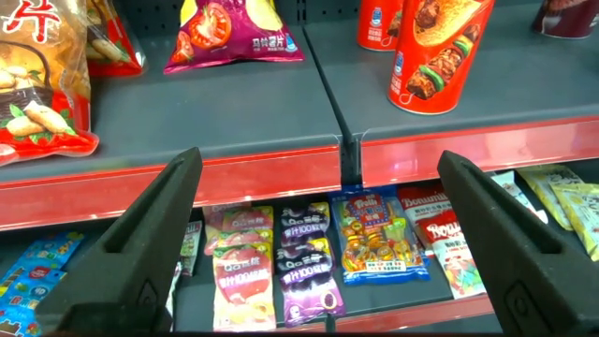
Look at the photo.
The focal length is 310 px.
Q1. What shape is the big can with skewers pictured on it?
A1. It is a tall cylinder.

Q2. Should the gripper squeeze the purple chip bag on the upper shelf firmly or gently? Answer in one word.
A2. Gently

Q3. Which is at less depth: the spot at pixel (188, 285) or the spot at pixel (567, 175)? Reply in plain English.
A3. The spot at pixel (188, 285) sits closer.

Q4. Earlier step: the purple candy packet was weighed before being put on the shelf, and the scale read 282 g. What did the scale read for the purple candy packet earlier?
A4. It read 282 g.

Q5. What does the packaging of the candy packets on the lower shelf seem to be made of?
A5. It seems to be made of thin, shiny plastic film.

